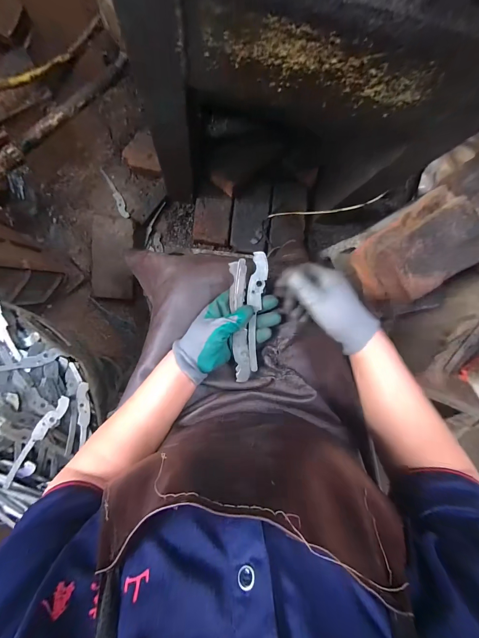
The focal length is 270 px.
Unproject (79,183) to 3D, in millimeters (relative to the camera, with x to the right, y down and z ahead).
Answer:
(-500, -423, 843)

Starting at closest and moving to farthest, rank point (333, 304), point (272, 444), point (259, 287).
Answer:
point (272, 444), point (333, 304), point (259, 287)

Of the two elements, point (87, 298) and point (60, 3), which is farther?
point (60, 3)

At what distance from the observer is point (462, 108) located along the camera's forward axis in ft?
1.312

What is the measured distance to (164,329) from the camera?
41.6cm

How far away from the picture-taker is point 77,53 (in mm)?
868

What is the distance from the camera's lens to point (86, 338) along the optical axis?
2.814 feet

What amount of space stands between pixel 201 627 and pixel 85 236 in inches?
36.23

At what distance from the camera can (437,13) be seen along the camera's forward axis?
0.279 metres

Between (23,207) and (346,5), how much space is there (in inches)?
37.25

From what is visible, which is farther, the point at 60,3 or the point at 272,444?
the point at 60,3

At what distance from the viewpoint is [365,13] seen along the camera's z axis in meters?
0.277

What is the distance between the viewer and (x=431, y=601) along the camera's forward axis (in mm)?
158

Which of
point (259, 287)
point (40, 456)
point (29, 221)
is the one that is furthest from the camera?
point (29, 221)

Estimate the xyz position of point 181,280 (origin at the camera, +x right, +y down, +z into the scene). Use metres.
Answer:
(-0.090, -0.060, 0.420)

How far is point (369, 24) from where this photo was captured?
29.1cm

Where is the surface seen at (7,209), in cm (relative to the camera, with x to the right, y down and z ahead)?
(-70.0, -33.2, 81.6)

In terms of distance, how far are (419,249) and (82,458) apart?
23.54 inches

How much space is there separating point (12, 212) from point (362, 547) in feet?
3.637

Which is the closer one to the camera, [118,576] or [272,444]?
[118,576]

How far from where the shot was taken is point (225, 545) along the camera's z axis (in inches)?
7.41

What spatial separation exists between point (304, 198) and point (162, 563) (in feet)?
3.101

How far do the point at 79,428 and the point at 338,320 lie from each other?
0.512 m
